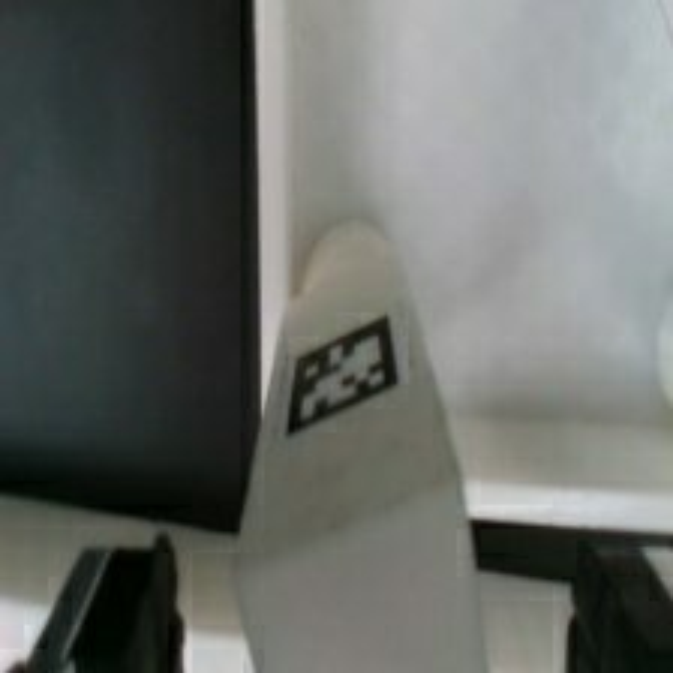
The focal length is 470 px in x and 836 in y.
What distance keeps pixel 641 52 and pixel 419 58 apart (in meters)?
0.065

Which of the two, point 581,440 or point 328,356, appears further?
point 581,440

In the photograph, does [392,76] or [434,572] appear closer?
[434,572]

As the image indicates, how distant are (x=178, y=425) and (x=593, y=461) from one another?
0.133 m

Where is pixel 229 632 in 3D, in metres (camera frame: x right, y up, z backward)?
(-0.035, -0.053, -0.149)

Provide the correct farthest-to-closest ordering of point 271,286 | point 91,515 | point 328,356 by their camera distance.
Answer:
point 91,515 > point 271,286 > point 328,356

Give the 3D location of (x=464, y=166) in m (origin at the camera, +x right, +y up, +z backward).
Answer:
(0.037, 0.028, -0.144)

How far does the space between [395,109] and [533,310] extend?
0.058 m

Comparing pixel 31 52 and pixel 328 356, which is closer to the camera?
pixel 328 356

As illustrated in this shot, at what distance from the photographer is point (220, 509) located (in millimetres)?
167

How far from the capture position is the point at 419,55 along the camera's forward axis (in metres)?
0.138

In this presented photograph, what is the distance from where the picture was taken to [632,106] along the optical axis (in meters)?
0.141

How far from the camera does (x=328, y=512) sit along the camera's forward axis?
6.4cm

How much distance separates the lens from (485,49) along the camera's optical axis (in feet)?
0.451

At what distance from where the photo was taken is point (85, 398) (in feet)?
0.521

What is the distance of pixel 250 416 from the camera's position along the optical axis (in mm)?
161

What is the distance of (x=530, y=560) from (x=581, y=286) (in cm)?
6.0

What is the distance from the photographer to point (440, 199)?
146mm

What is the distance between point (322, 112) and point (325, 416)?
0.245 feet

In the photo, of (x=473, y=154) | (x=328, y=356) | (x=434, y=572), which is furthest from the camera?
(x=473, y=154)

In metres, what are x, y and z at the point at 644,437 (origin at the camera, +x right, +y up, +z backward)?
(0.099, -0.020, -0.156)

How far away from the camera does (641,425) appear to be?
0.160m

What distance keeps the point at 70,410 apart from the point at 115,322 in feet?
0.082
